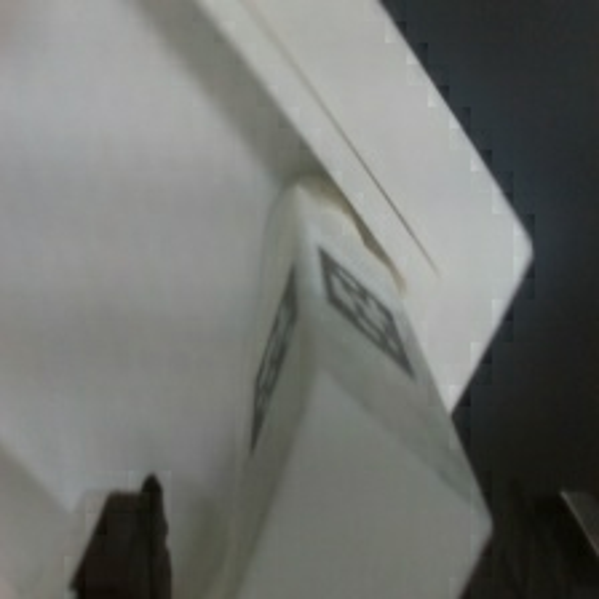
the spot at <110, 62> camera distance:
134 mm
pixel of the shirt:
not in frame
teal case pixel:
not in the image
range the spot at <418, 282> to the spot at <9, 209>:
134 mm
